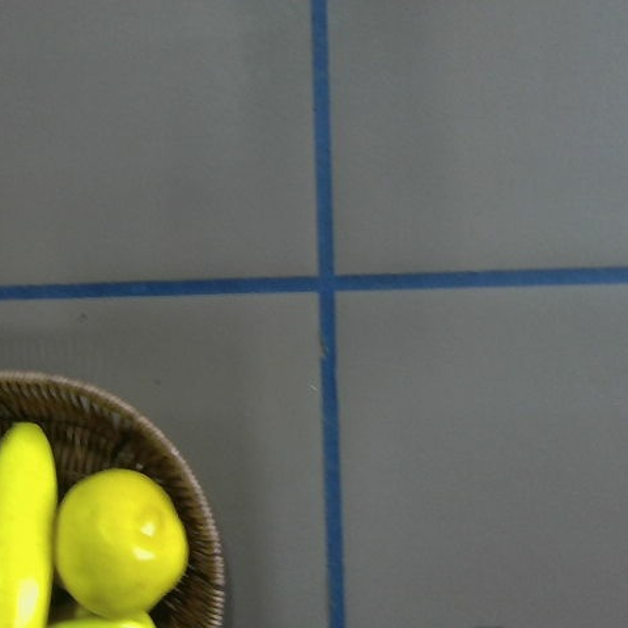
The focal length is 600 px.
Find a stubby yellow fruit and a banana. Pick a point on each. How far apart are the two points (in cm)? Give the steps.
Stubby yellow fruit: at (121, 535), depth ≈ 31.8 cm
Banana: at (9, 592), depth ≈ 30.8 cm
Offset across the image ≈ 6.0 cm
Depth offset = 31.8 - 30.8 = 1.0 cm
Distance = √(offset across the image² + depth offset²) = √(6.0² + 1.0²) = 6.1 cm
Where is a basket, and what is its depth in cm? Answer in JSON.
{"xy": [94, 431], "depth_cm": 38.3}
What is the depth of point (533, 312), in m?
0.364
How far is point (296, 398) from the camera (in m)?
0.381
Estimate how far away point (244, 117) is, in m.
0.389
